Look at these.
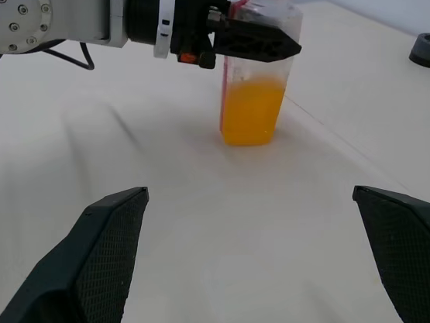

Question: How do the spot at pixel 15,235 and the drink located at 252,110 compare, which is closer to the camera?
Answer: The spot at pixel 15,235

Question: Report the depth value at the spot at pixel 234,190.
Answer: Approx. 27cm

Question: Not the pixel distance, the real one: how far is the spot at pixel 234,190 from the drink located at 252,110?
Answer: Approx. 8cm

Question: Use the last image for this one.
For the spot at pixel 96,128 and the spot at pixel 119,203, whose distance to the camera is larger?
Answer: The spot at pixel 96,128

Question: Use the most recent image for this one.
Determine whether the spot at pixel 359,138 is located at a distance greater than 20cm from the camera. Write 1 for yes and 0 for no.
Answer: 1

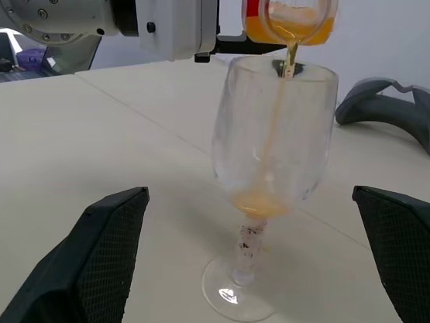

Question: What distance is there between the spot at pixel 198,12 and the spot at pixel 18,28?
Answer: Approx. 12cm

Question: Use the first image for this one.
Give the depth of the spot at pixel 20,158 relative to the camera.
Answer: Approx. 30cm

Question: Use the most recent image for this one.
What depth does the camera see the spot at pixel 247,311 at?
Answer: Approx. 23cm

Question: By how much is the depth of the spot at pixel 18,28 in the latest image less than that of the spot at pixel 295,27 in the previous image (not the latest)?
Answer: 4cm

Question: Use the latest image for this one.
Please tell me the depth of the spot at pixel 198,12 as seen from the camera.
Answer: Approx. 16cm

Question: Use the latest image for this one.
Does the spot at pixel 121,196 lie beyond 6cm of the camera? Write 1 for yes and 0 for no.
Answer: 1

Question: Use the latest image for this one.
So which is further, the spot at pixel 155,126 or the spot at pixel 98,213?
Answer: The spot at pixel 155,126

